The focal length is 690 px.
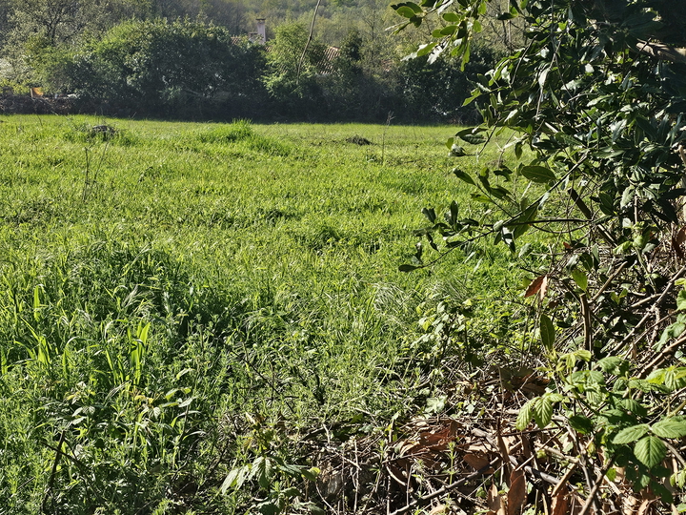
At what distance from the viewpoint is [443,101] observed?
93.2ft

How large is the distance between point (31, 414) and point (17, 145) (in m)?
9.93

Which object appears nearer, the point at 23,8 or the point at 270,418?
the point at 270,418

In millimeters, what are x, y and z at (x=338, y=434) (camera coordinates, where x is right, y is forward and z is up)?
(-16, 2583, -665)

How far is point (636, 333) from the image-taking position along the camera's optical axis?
2161mm

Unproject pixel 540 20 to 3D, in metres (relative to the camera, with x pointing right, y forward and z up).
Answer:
(0.69, 2.38, 0.83)

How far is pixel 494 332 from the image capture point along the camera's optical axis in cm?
260

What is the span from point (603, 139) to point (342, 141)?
13.9m

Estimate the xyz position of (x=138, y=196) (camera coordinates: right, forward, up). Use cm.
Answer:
(-221, 747, 65)

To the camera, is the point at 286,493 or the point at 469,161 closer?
the point at 286,493

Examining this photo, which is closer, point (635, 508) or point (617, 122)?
point (635, 508)

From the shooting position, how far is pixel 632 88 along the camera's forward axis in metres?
2.15

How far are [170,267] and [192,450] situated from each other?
1.83 m

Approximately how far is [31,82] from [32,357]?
32531 millimetres

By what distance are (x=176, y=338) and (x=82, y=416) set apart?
907 millimetres

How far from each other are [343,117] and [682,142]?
26748 mm

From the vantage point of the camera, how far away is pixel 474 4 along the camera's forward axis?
199 cm

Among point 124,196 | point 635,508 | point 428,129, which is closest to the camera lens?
point 635,508

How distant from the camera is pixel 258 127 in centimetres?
2283

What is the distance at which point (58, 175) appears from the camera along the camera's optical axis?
8644mm

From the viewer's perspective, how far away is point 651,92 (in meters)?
2.05

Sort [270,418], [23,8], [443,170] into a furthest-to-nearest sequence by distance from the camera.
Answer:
[23,8] → [443,170] → [270,418]

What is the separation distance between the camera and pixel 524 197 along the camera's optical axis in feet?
6.72
